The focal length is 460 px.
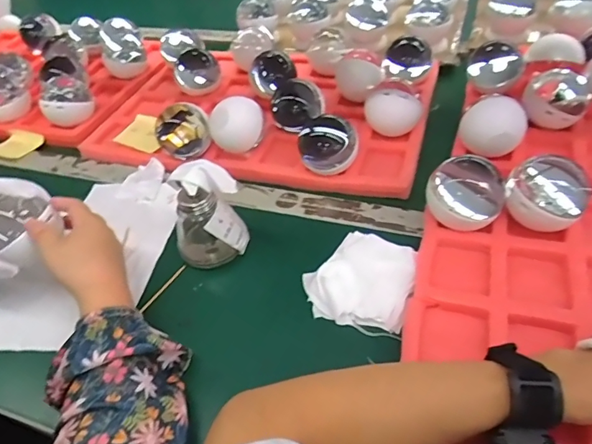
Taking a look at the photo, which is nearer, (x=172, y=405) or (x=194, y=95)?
(x=172, y=405)

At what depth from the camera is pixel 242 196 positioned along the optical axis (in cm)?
60.2

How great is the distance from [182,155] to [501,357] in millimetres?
481

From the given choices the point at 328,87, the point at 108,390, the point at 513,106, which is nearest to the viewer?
the point at 108,390

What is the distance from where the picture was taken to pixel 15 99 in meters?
0.771

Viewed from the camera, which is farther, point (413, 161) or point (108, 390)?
point (413, 161)

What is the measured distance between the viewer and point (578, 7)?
0.719 m

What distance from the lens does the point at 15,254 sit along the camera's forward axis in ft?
1.625

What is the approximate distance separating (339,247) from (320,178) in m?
0.124

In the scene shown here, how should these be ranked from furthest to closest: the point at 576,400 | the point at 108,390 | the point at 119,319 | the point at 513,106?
the point at 513,106 > the point at 119,319 > the point at 108,390 > the point at 576,400

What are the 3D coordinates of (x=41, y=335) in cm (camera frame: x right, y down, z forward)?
(-26.4, 11.7, 49.6)

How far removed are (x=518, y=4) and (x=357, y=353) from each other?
0.636m

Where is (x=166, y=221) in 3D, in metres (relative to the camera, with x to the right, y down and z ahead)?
(-0.158, -0.001, 0.572)

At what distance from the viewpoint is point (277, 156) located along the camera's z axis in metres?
0.631

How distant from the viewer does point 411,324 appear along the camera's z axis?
0.421 meters

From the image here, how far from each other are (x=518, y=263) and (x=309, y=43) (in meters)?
0.591

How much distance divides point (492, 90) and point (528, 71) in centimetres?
6.0

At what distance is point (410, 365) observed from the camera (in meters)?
0.344

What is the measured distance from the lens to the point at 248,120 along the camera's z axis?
24.31 inches

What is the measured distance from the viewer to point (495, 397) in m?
0.307

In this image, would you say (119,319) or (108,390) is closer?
(108,390)

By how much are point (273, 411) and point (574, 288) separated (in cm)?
29.5

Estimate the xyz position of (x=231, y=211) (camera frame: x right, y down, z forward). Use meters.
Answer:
(-0.072, -0.012, 0.521)
